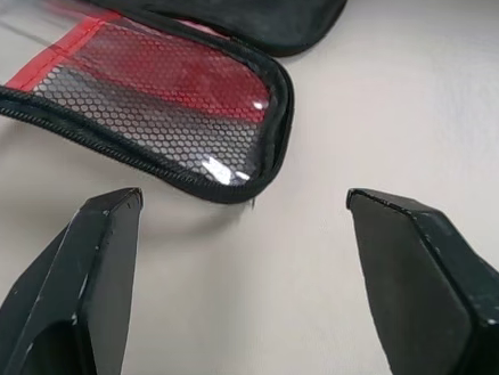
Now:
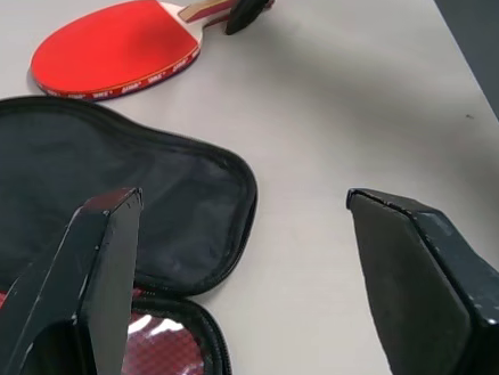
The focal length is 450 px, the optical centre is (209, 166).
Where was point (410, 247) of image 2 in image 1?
on the gripper
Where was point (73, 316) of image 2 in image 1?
on the gripper
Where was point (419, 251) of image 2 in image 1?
on the gripper
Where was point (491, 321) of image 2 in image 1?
on the gripper
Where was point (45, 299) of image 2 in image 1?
on the gripper
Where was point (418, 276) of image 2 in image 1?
on the gripper
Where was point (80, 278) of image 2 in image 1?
on the gripper
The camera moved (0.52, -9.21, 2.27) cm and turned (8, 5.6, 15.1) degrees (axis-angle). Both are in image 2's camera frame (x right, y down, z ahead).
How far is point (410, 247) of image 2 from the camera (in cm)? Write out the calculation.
Match in image 1: it moves with the camera, so can't triangulate
Depth by eye ≈ 7.5 cm
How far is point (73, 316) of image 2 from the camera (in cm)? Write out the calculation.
Match in image 1: it moves with the camera, so can't triangulate
Depth by eye ≈ 5.9 cm
